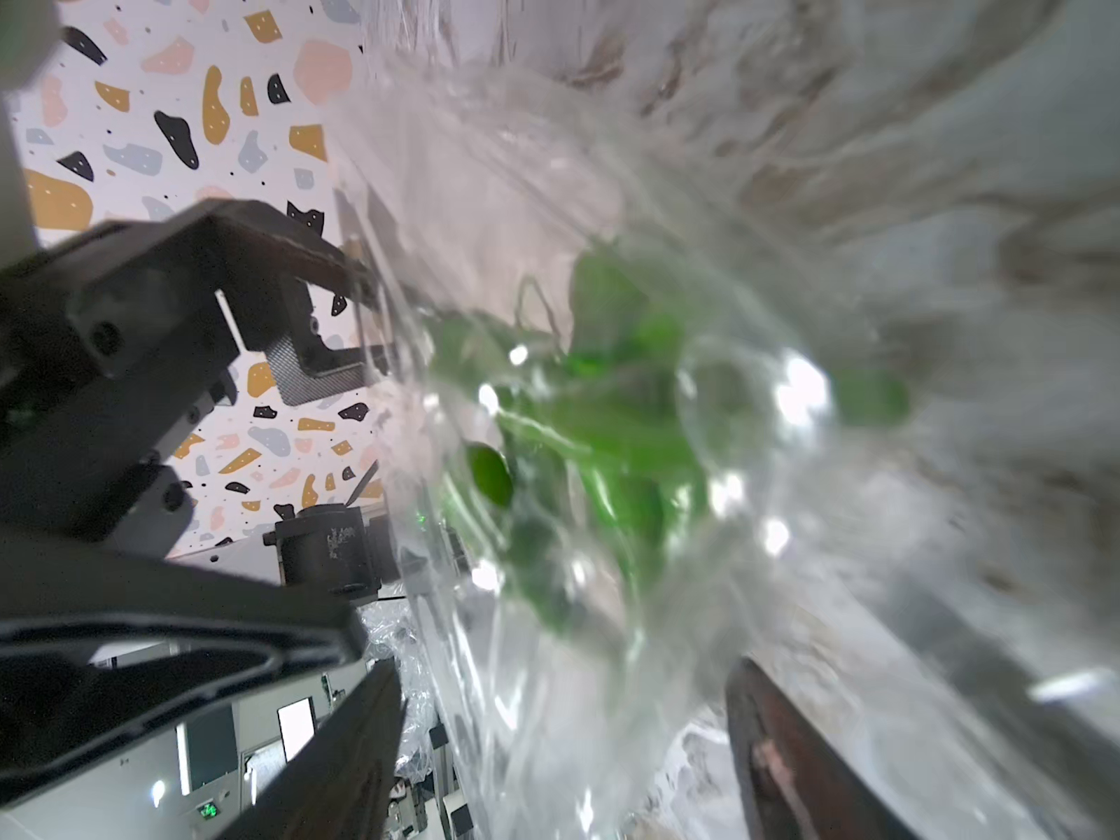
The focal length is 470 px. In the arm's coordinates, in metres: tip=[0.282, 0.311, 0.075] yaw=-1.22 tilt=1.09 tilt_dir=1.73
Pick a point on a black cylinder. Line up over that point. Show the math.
Black cylinder: pixel (326, 540)
Spot straight below the gripper: (765, 597)
Error right in the picture: about -0.377 m
Error up in the picture: about -0.154 m (measured in the arm's xy plane; from this camera angle, the point appears above the landing spot)
Picture right, in the arm's axes = (cos(yaw), sin(yaw)) = (cos(-1.22), sin(-1.22)) = (0.344, -0.939)
Picture up, in the arm's axes = (-sin(yaw), cos(yaw)) = (0.939, 0.344)
Move = error right * picture right + error up * picture up = -0.377 * (0.344, -0.939) + (-0.154) * (0.939, 0.344) = (-0.274, 0.301) m
Target = tip + move = (0.282, 0.311) + (-0.274, 0.301) = (0.008, 0.612) m
Length of the move = sqrt((-0.274)^2 + 0.301^2) = 0.407 m
Lined up before the move (within 0.02 m)? 0.407 >= 0.02, so no
